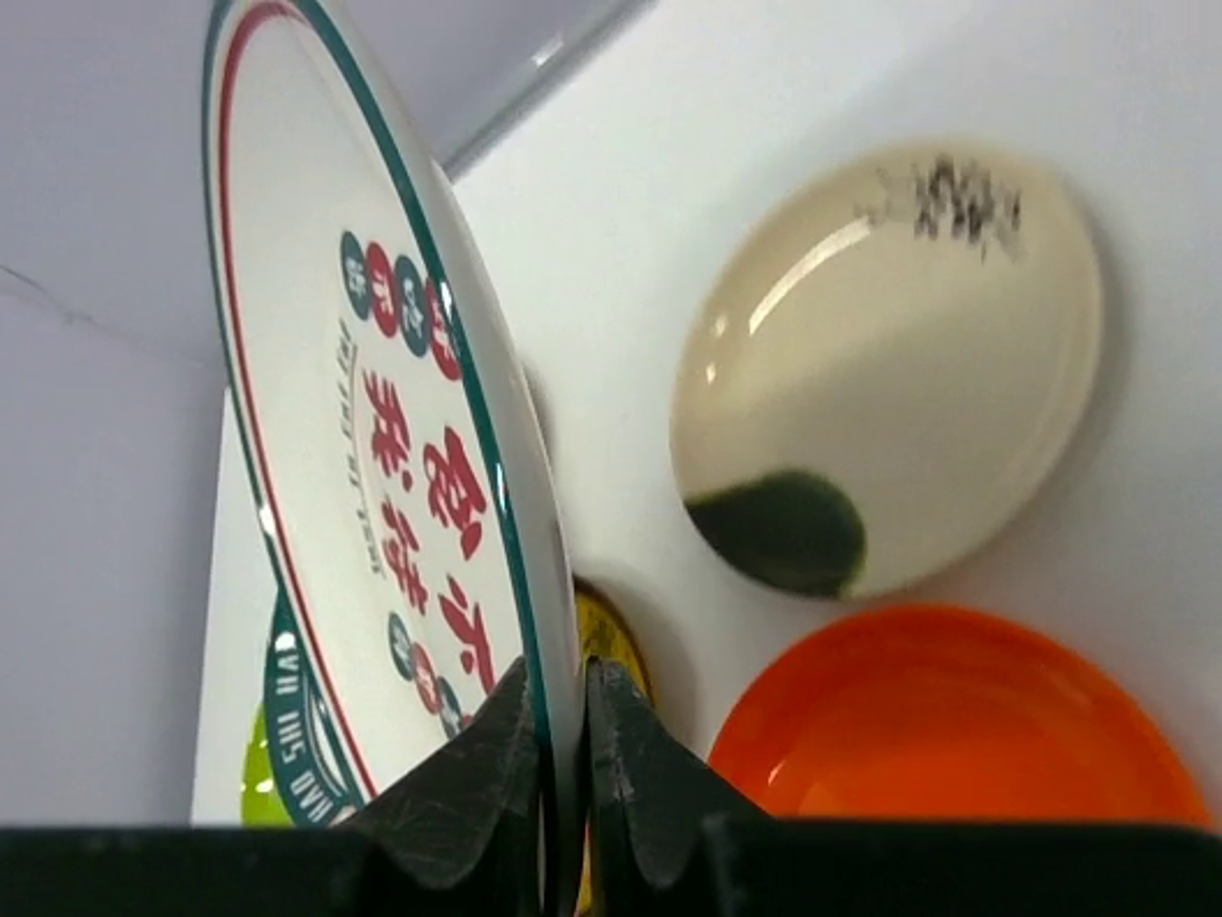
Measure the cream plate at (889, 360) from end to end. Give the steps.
True size ~ 15.0 cm
Edges: (762, 580), (1017, 155)
Apparent size = sqrt((1017 - 762)**2 + (580 - 155)**2) = 496 px
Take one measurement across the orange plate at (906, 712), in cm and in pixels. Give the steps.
True size ~ 11.9 cm
Edges: (736, 708), (1150, 718)
Apparent size = sqrt((1150 - 736)**2 + (718 - 708)**2) = 414 px
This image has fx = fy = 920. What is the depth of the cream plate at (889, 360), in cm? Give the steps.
Distance from the camera = focal length * true size / apparent size = 920 * 15.0 / 496 = 27.8 cm
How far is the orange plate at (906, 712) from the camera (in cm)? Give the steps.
Distance from the camera = focal length * true size / apparent size = 920 * 11.9 / 414 = 26.4 cm
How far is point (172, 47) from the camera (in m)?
0.492
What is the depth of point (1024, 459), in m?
0.252
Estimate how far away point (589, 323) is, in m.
0.421
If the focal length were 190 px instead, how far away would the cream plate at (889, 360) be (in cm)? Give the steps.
Distance from the camera = focal length * true size / apparent size = 190 * 15.0 / 496 = 5.7 cm
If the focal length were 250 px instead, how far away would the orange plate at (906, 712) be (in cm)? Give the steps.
Distance from the camera = focal length * true size / apparent size = 250 * 11.9 / 414 = 7.2 cm
